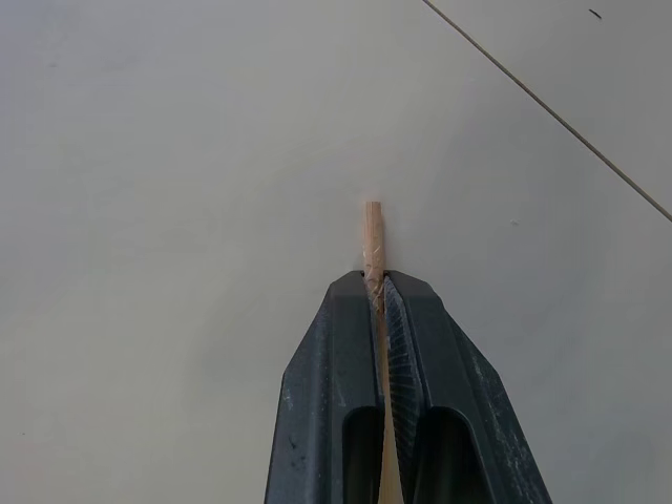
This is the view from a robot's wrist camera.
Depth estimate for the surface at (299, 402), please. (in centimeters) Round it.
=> 6 cm
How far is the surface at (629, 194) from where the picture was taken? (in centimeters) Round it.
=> 12 cm
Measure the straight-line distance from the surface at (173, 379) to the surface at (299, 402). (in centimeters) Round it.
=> 5 cm
